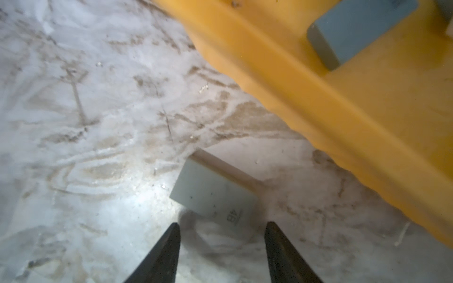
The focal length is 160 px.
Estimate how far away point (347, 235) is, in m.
0.10
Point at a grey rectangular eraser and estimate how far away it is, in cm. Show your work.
Position in the image: (213, 187)
Edge pixels: (181, 171), (253, 210)
Apparent size = √((253 − 181)² + (210 − 171)²) = 82 px
Physical size ≈ 4.4 cm
Depth = focal length × physical size ÷ apparent size = 160 × 4.4 ÷ 82 = 8.6 cm
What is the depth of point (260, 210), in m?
0.10
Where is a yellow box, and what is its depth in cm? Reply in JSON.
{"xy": [371, 111], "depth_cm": 8.7}
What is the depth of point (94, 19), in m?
0.09
